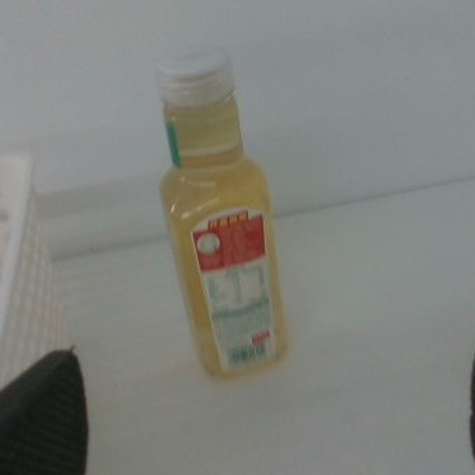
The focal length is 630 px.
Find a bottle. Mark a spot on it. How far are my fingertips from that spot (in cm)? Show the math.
Where the fingertips would meet: pixel (279, 394), depth ≈ 11.9 cm
Bottle: pixel (216, 198), depth ≈ 35.6 cm
Forward = object depth - fingertip depth = 35.6 - 11.9 = 23.7 cm
Right of the fingertips ≈ -2.7 cm
Down from the fingertips ≈ -4.8 cm
Straight-line distance = √(forward² + right² + down²) = √(23.7² + (-2.7)² + (-4.8)²) = 24.3 cm
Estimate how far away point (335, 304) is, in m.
0.480
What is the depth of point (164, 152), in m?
0.536
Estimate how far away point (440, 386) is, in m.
0.405
